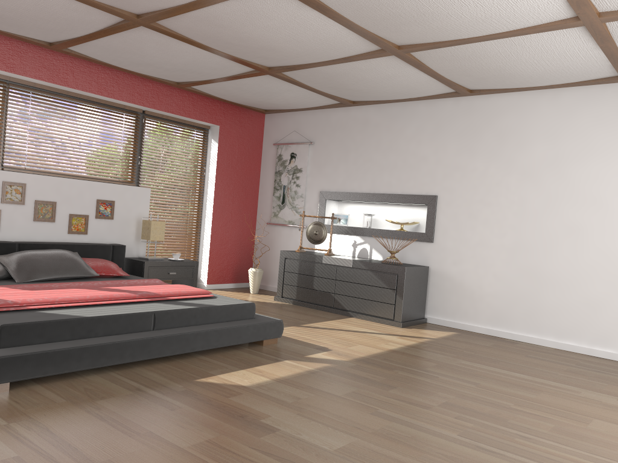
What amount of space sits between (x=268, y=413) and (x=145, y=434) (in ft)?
2.05

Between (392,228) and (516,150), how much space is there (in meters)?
1.71

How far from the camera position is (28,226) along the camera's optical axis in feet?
16.5

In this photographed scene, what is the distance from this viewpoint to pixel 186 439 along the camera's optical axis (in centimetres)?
227

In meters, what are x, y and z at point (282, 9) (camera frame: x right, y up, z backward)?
(-0.18, 1.47, -3.56)

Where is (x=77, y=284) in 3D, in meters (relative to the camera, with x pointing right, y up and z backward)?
(-1.77, -0.40, -4.09)

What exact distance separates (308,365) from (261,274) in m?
3.26

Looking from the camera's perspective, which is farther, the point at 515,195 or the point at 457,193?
the point at 457,193

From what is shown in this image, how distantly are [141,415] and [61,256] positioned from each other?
2521 mm

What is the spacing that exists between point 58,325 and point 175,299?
42.3 inches

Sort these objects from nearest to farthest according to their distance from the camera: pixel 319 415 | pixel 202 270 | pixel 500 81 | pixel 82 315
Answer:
pixel 319 415, pixel 82 315, pixel 500 81, pixel 202 270

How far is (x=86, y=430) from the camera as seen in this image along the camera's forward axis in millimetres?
2279

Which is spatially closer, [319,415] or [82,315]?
[319,415]

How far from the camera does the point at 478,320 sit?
540 cm

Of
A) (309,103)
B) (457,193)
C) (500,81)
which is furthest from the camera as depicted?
(309,103)

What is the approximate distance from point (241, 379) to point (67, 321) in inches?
40.9

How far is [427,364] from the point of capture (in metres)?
3.93

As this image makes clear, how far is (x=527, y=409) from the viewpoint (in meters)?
3.07

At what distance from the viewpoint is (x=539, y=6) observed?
10.4ft

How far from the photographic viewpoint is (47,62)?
514 centimetres

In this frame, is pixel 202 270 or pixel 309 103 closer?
pixel 309 103

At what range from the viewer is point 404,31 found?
3.72 metres

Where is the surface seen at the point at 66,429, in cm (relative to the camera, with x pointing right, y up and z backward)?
(-103, -84, -228)
